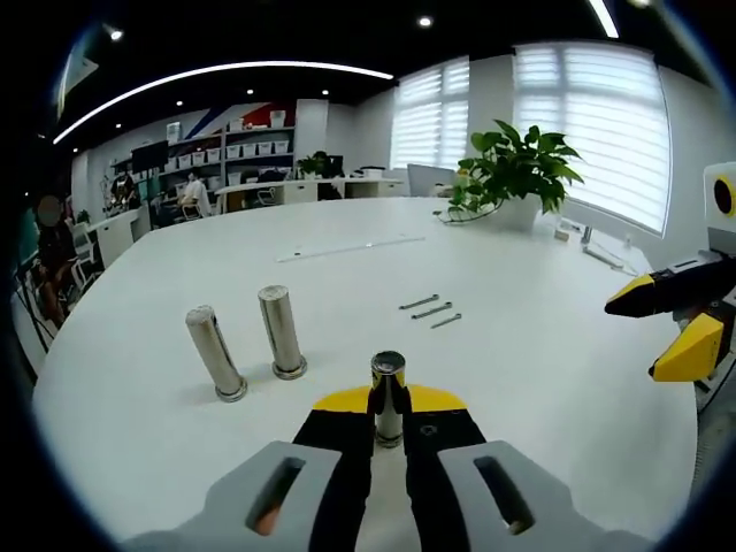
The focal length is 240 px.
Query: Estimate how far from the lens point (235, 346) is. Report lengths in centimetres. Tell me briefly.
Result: The range from the camera to point (235, 346) is 17.7 centimetres.
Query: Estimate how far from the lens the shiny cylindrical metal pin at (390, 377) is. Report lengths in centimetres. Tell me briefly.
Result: The range from the camera to the shiny cylindrical metal pin at (390, 377) is 9.7 centimetres.
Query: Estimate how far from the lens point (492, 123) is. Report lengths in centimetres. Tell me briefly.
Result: The range from the camera to point (492, 123) is 220.4 centimetres.
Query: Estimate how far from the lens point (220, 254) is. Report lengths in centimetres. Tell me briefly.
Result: The range from the camera to point (220, 254) is 37.0 centimetres.
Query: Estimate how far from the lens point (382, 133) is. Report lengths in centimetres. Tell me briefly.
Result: The range from the camera to point (382, 133) is 417.8 centimetres.
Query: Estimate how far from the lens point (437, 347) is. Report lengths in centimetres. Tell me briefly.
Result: The range from the camera to point (437, 347) is 19.7 centimetres.
